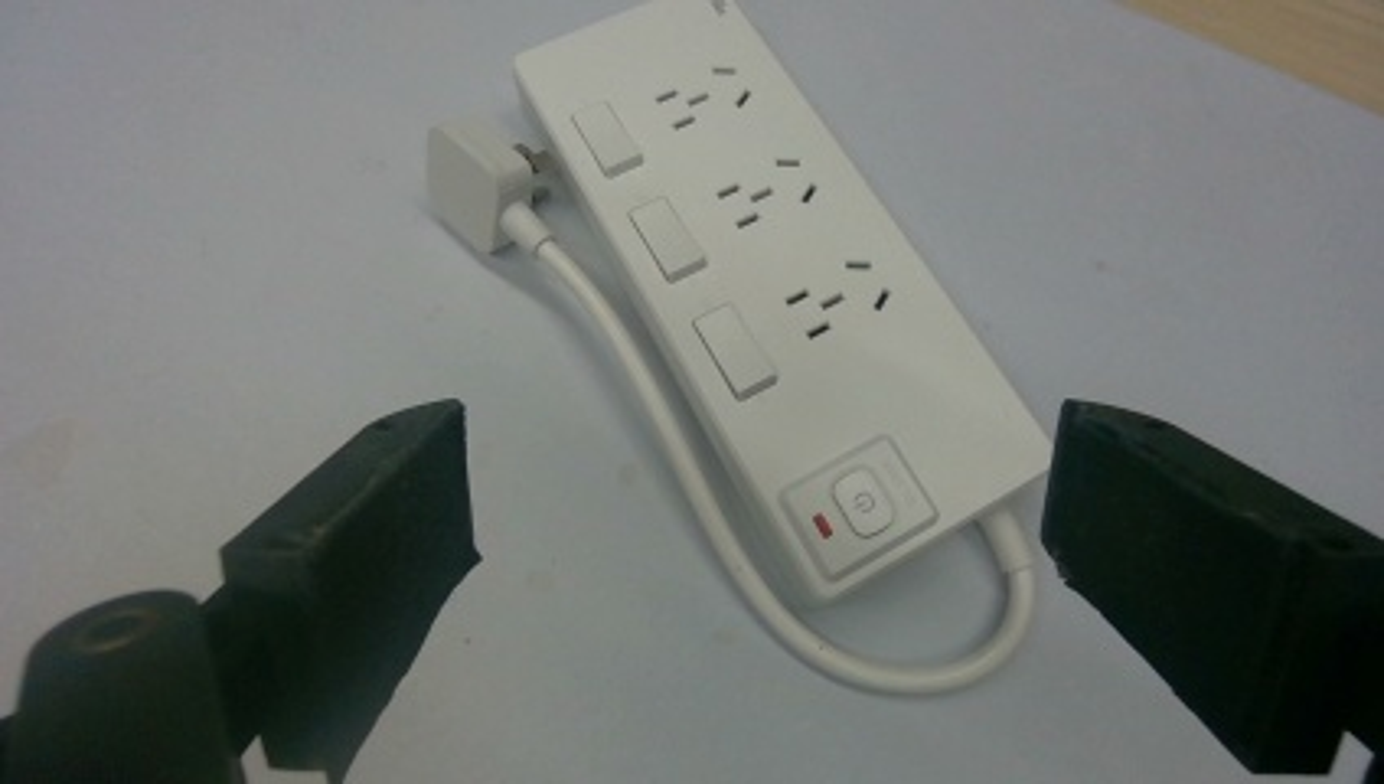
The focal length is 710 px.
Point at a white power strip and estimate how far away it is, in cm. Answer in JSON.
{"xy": [876, 436], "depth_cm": 20.9}
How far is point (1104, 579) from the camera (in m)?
0.09
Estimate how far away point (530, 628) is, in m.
0.21
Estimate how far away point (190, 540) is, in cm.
21.9
